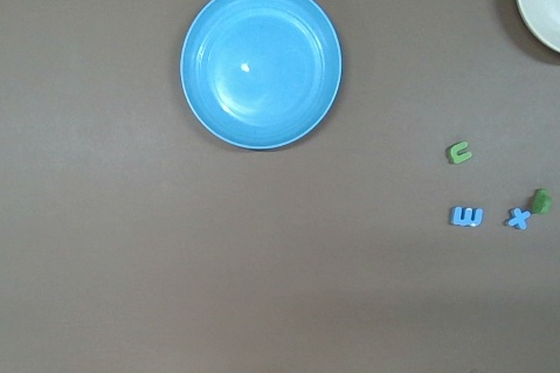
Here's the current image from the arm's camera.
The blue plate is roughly 0.20 m across.
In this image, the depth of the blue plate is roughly 0.58 m.
